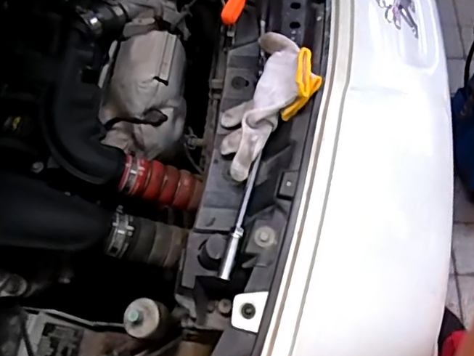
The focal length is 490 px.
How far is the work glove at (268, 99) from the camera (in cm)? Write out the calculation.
Edge pixels: (298, 46), (233, 179)
Real size: about 20.2 cm
Size in the image = sqrt((298 - 233)^2 + (179 - 46)^2) = 148 px
Depth = focal length * real size / size in the image = 490 * 20.2 / 148 = 66.9 cm
